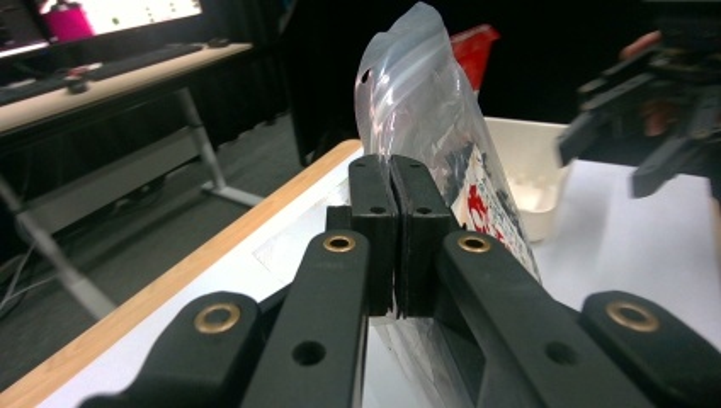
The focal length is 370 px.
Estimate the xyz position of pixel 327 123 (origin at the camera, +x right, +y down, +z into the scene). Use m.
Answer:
(-0.144, -0.354, 1.611)

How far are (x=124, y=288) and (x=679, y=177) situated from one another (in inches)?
68.21

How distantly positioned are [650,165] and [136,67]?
1.525 metres

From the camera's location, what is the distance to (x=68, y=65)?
139.4cm

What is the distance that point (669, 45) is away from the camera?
266mm

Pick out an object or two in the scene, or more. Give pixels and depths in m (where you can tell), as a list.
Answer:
- bin (531, 170): 0.507 m
- bag (425, 111)

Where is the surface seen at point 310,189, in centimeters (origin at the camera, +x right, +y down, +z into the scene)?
(-8.1, -2.4, 59.9)

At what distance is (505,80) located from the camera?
2.968 feet

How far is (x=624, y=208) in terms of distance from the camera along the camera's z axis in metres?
0.458

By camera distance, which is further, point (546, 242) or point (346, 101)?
point (346, 101)

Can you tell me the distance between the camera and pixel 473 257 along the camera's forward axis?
7.3 cm

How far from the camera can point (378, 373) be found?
0.320m

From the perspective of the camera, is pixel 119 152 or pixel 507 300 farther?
pixel 119 152

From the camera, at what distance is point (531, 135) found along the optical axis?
1.582ft

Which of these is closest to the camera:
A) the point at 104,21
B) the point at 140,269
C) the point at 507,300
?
the point at 507,300

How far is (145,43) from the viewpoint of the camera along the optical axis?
160.2cm

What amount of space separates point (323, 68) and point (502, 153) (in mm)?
1082

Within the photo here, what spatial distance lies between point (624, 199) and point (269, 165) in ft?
6.431
